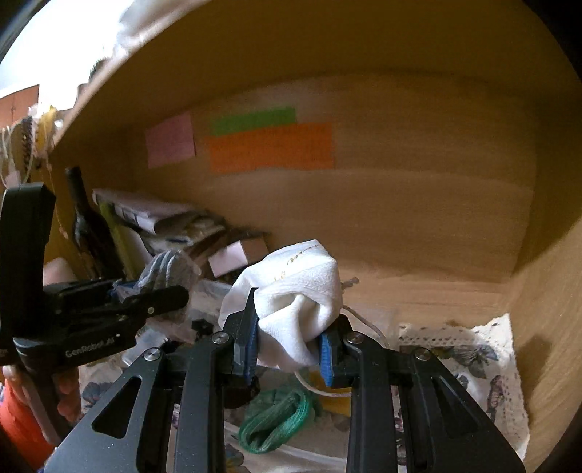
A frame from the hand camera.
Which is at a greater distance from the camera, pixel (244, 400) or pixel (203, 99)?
pixel (203, 99)
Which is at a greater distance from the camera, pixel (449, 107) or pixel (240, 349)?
pixel (449, 107)
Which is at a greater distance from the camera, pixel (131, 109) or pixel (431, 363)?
pixel (131, 109)
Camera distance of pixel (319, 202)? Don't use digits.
twelve inches
